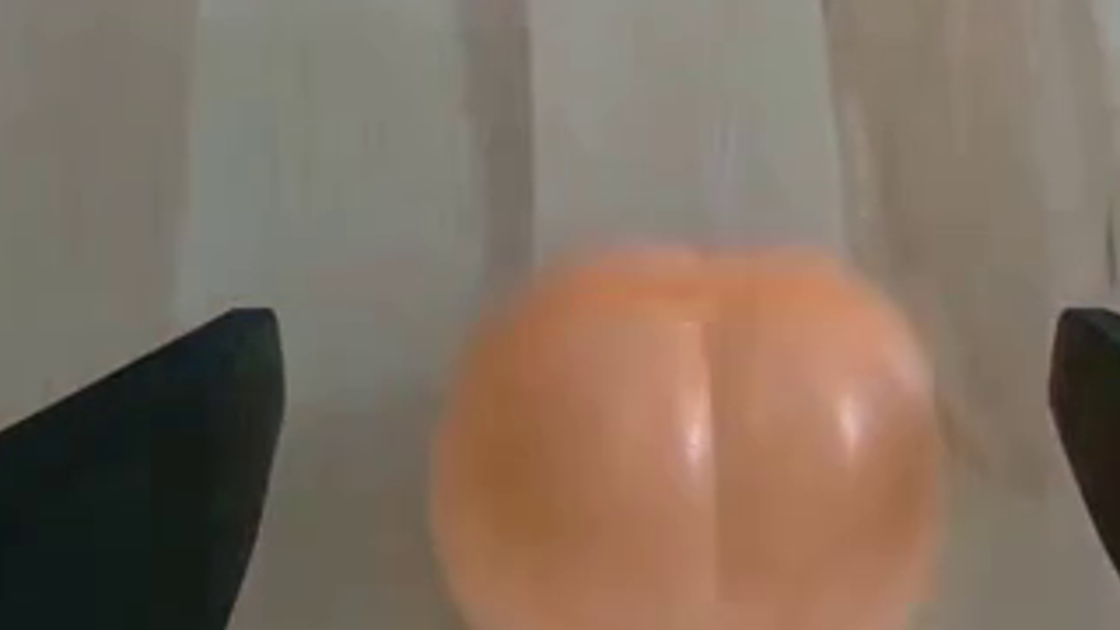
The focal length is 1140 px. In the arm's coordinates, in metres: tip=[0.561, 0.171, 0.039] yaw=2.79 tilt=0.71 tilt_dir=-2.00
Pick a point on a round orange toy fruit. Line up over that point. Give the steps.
Round orange toy fruit: at (684, 467)
Going straight down, the gripper lands at: (706, 365)
Gap right in the picture ≈ -0.003 m
Gap up in the picture ≈ -0.010 m
Picture right, in the arm's axes = (cos(yaw), sin(yaw)) = (cos(2.79), sin(2.79)) = (-0.939, 0.344)
Picture up, in the arm's axes = (-sin(yaw), cos(yaw)) = (-0.344, -0.939)
Move = gap right × picture right + gap up × picture up = -0.003 × (-0.939, 0.344) + (-0.010) × (-0.344, -0.939) = (0.006, 0.008) m
Goal = tip + move = (0.561, 0.171) + (0.006, 0.008) = (0.567, 0.179) m
Distance to move = √(0.006² + 0.008²) = 0.010 m
Lined up before moving (within 0.02 m)? 0.010 < 0.02, so yes
